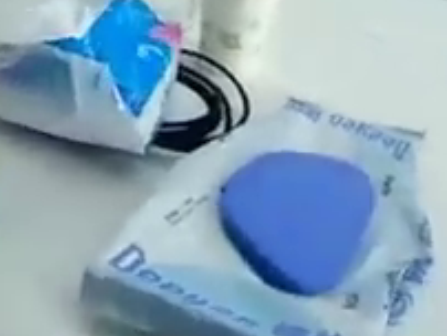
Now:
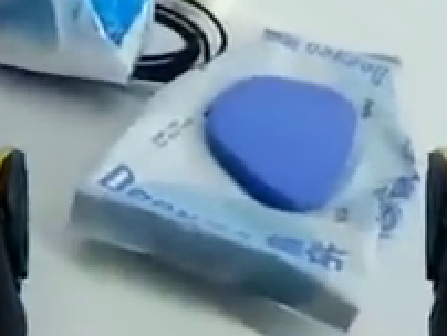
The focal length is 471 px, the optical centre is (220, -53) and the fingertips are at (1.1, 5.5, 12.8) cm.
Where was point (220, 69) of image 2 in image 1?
[239, 142]
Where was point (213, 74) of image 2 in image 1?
[232, 146]
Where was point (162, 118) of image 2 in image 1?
[177, 195]
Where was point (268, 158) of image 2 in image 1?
[281, 239]
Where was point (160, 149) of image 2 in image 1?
[173, 227]
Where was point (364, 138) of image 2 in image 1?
[381, 217]
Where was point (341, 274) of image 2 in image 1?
out of view
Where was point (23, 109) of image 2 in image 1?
[38, 171]
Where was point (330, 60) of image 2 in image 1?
[353, 133]
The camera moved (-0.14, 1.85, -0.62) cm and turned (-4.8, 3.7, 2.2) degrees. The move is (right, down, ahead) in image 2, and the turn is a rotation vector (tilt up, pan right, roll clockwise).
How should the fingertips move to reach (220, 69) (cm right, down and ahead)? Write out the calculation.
Match in image 1: (239, 142)
Lens distortion: too large to triangulate
Depth ≈ 26.5 cm
Right of the camera = (x - centre x) · depth / focal length = (220 - 220) · 26.5 / 471 = 0.0 cm
Down from the camera = (y - centre y) · depth / focal length = (69 - (-53)) · 26.5 / 471 = 6.9 cm
From the fingertips = (right, down, depth) - fingertips = (0.0, 6.9, 26.5) - (1.1, 5.5, 12.8) = (-1.1, 1.4, 13.7) cm
Between the fingers? no
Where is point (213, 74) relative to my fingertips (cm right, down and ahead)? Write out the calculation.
Match in image 1: (232, 146)
Lens distortion: too large to triangulate
Depth ≈ 25.9 cm
Right of the camera = (x - centre x) · depth / focal length = (213 - 220) · 25.9 / 471 = -0.4 cm
Down from the camera = (y - centre y) · depth / focal length = (74 - (-53)) · 25.9 / 471 = 7.0 cm
From the fingertips = (right, down, depth) - fingertips = (-0.4, 7.0, 25.9) - (1.1, 5.5, 12.8) = (-1.5, 1.5, 13.1) cm
Between the fingers? no
